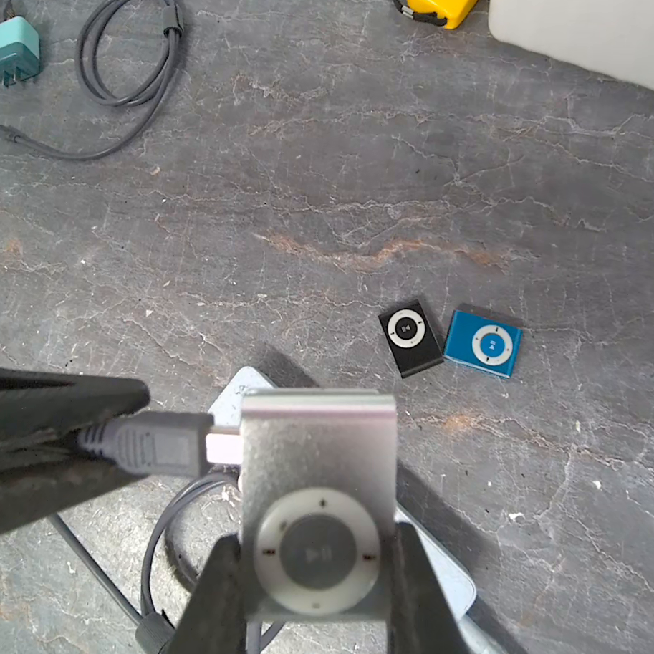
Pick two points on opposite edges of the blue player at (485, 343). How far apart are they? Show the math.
True span ≈ 4.1 cm
Endpoints: (448, 332), (518, 354)
Span in the image = √((518 - 448)² + (354 - 332)²) = 73 px
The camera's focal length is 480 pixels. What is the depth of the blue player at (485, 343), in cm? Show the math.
Distance = focal length × true span / span in the image = 480 × 4.1 / 73 = 27.0 cm
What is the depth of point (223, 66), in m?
0.404
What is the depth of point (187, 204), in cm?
37.8
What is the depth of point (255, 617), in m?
0.088
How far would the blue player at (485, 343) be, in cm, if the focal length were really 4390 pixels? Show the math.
Distance = focal length × true span / span in the image = 4390 × 4.1 / 73 = 246.6 cm
